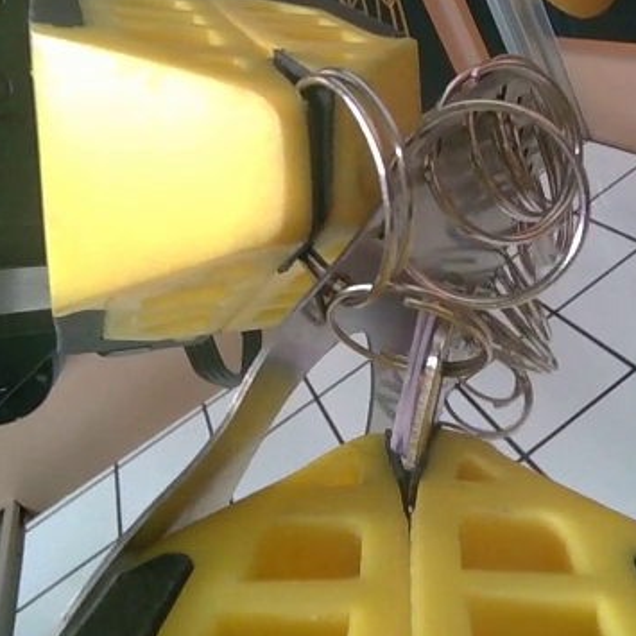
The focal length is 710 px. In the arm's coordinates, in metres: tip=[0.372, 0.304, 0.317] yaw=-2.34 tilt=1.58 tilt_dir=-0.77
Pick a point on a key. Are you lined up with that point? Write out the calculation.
Key: at (414, 382)
Where the gripper would land if lowered vertically: (411, 480)
Gap right in the picture: about 0.006 m
Gap up in the picture: about 0.001 m
Picture right, in the arm's axes = (cos(yaw), sin(yaw)) = (cos(-2.34), sin(-2.34)) = (-0.696, -0.718)
Picture up, in the arm's axes = (-sin(yaw), cos(yaw)) = (0.718, -0.696)
Move = gap right * picture right + gap up * picture up = 0.006 * (-0.696, -0.718) + 0.001 * (0.718, -0.696) = (-0.003, -0.005) m
New position = tip + move = (0.372, 0.304) + (-0.003, -0.005) = (0.369, 0.299) m
Distance to move = sqrt((-0.003)^2 + (-0.005)^2) = 0.006 m
Lined up (within 0.02 m)? 0.006 < 0.02, so yes
